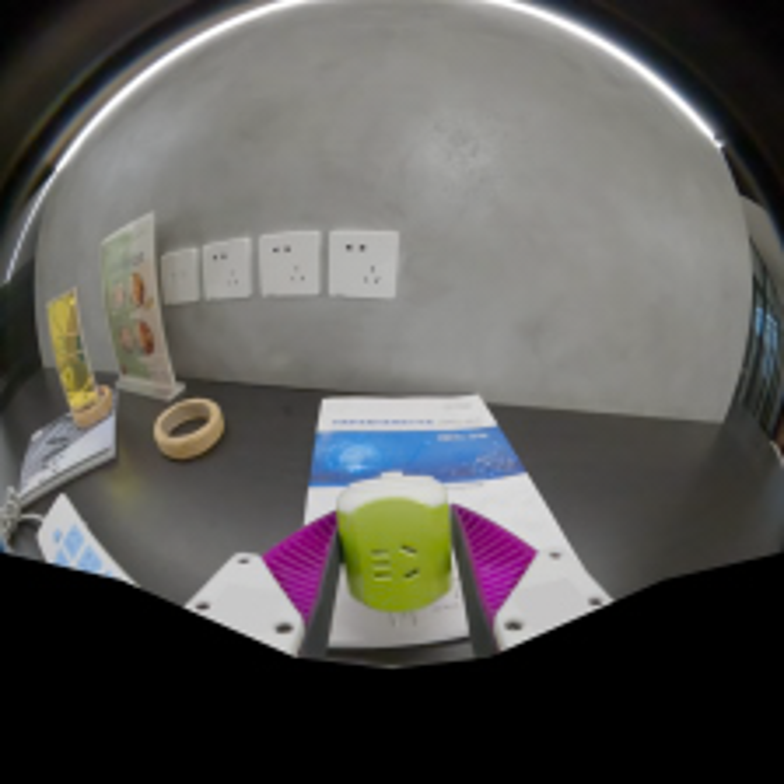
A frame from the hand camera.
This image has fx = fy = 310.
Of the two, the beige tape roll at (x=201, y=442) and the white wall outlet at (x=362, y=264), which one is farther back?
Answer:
The white wall outlet.
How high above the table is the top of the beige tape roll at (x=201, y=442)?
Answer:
Approx. 0.028 m.
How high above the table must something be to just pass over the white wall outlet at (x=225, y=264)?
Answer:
Approx. 0.224 m.
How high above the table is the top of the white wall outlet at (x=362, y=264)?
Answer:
Approx. 0.223 m.
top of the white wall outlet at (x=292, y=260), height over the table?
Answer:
Approx. 0.225 m.
